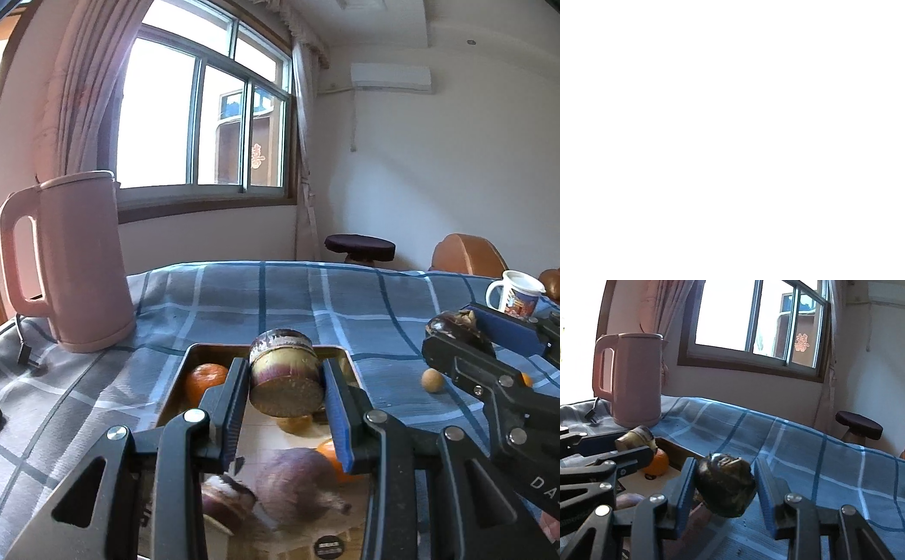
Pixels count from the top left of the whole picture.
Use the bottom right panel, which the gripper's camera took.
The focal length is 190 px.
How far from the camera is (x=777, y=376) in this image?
1.715 meters

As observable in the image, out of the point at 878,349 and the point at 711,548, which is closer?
the point at 711,548

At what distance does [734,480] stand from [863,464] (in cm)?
37.2

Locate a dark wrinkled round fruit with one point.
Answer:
[723,483]

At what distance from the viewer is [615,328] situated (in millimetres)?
840

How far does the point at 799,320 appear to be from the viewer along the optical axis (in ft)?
5.934

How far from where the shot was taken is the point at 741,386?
1.518 m

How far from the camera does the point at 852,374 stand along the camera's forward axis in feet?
6.947

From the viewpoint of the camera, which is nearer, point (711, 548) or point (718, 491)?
point (718, 491)

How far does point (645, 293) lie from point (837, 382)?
2.509m

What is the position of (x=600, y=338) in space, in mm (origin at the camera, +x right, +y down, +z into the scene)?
(-315, -195, 335)

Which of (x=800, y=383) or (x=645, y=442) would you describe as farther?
(x=800, y=383)

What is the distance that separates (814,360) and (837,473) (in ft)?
7.079

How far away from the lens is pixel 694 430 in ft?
1.438

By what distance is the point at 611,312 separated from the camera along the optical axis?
2.581 feet

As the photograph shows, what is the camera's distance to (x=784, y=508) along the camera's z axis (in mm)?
75

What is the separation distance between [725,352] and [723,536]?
1.368 metres

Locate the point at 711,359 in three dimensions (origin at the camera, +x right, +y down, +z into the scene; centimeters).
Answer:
(-14.5, -43.3, 128.5)
